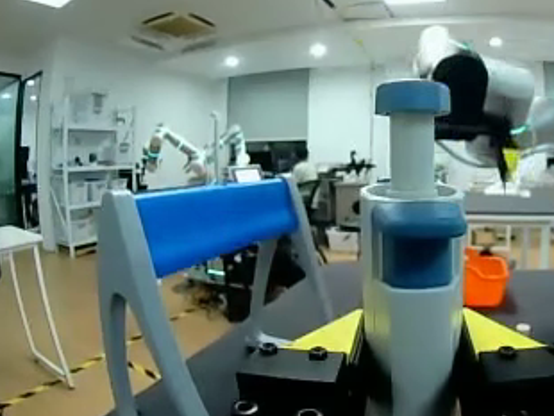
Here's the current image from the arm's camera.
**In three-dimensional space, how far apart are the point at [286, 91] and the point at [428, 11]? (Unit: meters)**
about 2.91 m

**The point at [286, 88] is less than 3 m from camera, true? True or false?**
false

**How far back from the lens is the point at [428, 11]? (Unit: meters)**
about 3.44 m

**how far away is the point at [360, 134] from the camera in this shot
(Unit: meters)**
about 5.54 m

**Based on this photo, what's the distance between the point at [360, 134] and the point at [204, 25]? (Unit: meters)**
about 2.82 m

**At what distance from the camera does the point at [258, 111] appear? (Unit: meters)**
about 6.21 m

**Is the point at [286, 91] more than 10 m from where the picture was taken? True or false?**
false

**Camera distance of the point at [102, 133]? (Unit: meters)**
about 4.66 m

